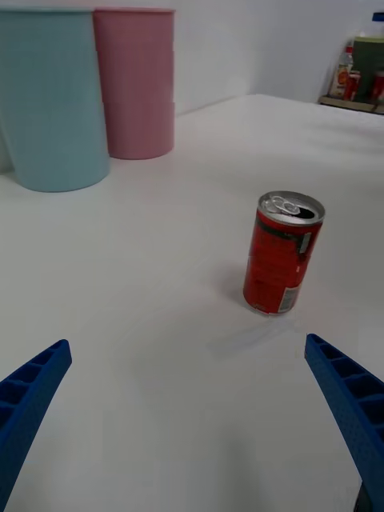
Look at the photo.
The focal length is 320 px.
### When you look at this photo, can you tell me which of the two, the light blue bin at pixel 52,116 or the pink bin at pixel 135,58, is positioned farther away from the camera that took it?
the pink bin

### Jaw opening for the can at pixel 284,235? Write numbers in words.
five centimetres

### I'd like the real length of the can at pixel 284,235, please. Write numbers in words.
eleven centimetres

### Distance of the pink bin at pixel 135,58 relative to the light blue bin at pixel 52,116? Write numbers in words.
seventeen centimetres

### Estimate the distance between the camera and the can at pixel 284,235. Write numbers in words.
twenty-four centimetres

